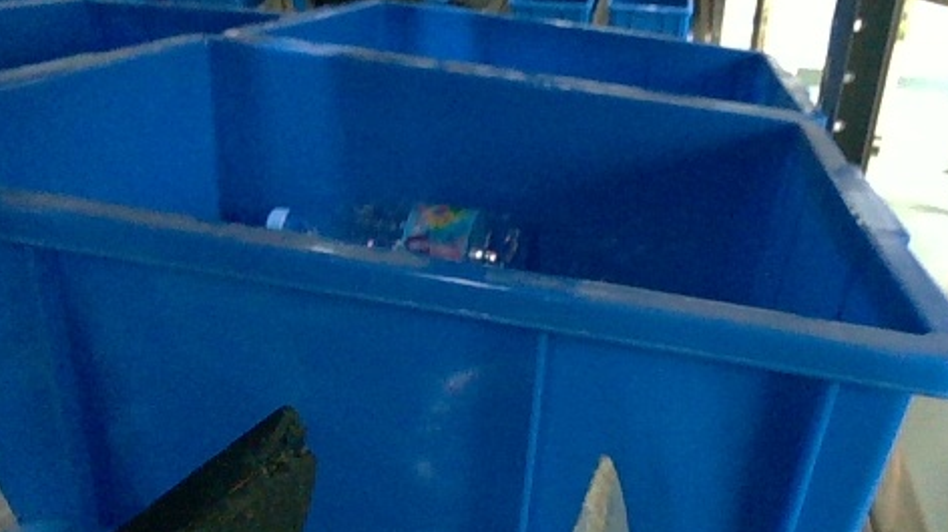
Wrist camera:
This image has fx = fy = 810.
How far away is the blue bin at <724, 322> from the hand's fingertips in centimetres? Just the number.
=> 16.8
